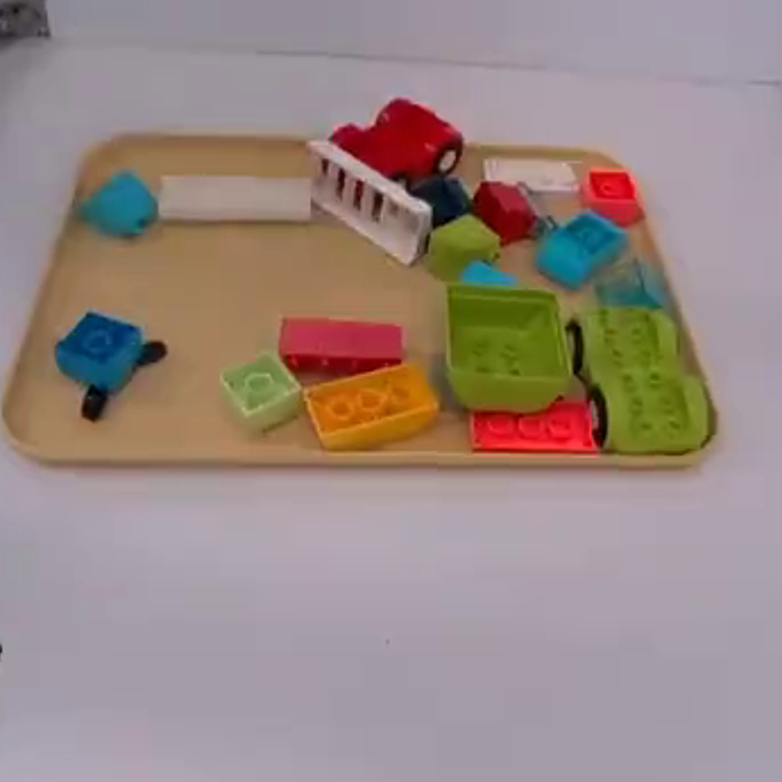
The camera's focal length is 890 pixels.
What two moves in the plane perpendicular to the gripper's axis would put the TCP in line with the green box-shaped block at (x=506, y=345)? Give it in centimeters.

Move 5.4 centimeters to the right and 18.0 centimeters down.

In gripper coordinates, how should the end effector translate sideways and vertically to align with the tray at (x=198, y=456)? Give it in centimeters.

The sideways and vertical offset from the gripper's axis to the tray at (x=198, y=456) is 10.4 centimeters to the left and 20.6 centimeters down.

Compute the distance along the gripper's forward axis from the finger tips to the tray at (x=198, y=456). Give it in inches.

11.2 inches ahead.

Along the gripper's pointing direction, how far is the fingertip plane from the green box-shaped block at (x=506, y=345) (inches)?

Approximately 13.8 inches.

